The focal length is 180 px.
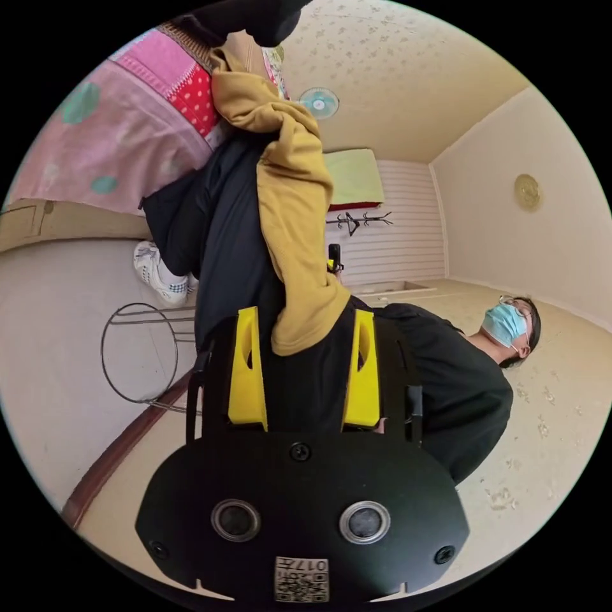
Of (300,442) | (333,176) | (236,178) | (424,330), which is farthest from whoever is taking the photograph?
(333,176)

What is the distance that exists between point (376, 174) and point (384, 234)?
3.005ft

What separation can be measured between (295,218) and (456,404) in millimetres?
434

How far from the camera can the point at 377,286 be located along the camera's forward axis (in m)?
2.73

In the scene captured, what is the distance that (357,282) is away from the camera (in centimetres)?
278.1

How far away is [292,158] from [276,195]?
0.185ft

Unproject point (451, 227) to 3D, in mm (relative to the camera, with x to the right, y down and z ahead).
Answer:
(2239, -1332, 2113)

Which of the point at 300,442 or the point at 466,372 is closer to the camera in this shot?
the point at 300,442

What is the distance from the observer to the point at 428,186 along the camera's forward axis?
7.054 ft

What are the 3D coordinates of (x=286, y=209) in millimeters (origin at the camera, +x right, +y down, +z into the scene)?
(-31, -137, 217)

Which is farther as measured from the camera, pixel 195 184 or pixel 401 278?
pixel 401 278

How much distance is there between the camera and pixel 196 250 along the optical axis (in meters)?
0.35

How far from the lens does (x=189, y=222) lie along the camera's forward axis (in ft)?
0.95

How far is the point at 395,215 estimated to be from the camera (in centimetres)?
237.5

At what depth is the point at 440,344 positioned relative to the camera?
1.021 ft

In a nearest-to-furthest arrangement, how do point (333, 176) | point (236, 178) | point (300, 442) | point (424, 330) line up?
point (300, 442) → point (236, 178) → point (424, 330) → point (333, 176)

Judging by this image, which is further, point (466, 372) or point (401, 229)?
point (401, 229)

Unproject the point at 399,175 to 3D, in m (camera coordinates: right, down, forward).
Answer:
(1.433, -2.171, 2.159)

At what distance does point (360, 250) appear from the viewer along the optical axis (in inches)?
103.16

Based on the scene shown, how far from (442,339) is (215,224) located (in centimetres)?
46.6

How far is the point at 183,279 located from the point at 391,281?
285.1 centimetres

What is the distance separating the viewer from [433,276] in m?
2.60

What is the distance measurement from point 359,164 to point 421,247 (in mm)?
1593
